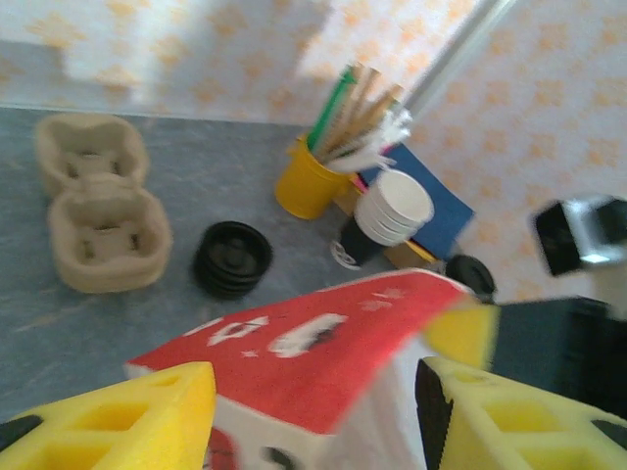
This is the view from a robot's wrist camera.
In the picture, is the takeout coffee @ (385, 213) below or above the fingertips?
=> above
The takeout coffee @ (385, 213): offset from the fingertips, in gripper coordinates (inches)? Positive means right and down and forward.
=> [3.7, 4.9, 15.9]
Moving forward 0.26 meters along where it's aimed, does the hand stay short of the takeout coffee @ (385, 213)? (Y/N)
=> Y
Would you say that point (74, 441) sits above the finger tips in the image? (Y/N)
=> N
